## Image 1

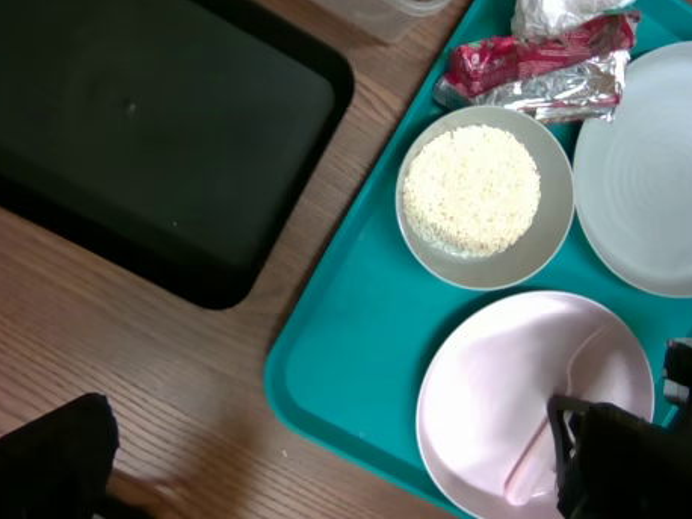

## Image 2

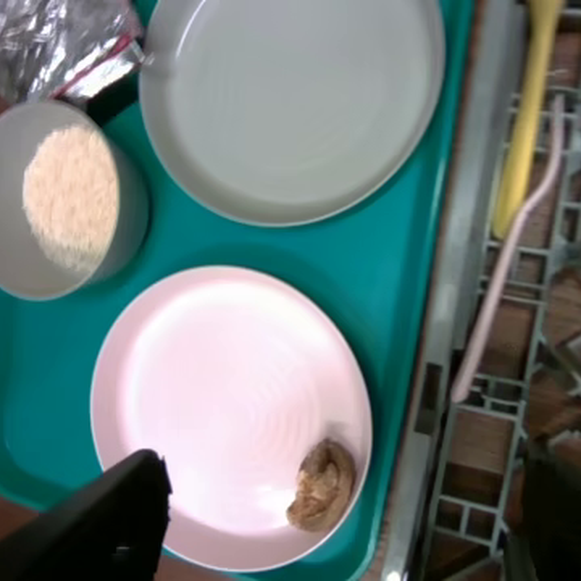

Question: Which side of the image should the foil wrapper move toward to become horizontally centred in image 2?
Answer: Right.

